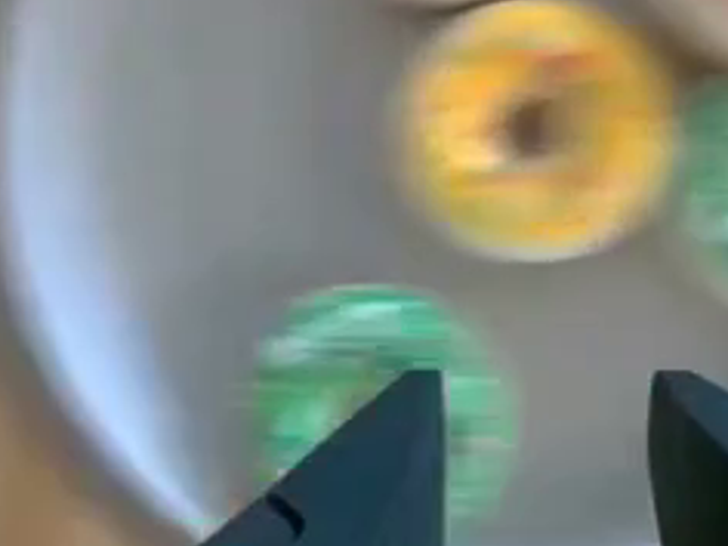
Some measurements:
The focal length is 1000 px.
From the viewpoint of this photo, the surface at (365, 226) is 20.6 centimeters away.
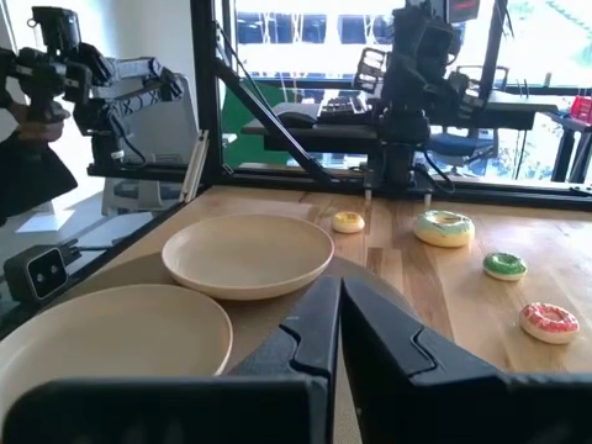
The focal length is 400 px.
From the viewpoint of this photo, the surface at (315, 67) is 336.0 centimeters away.
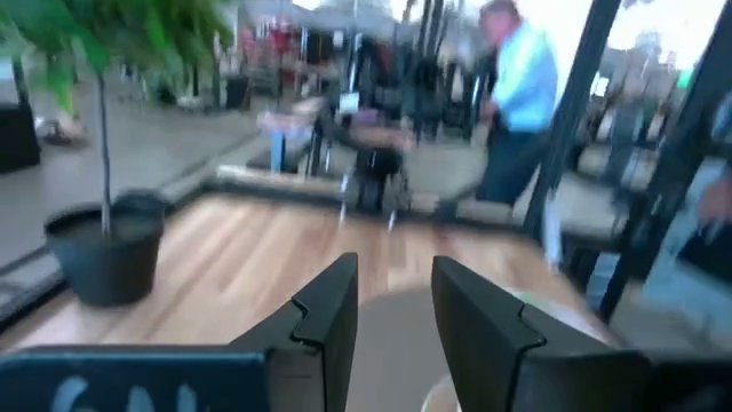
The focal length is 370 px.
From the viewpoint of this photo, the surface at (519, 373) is 6.0 centimeters away.
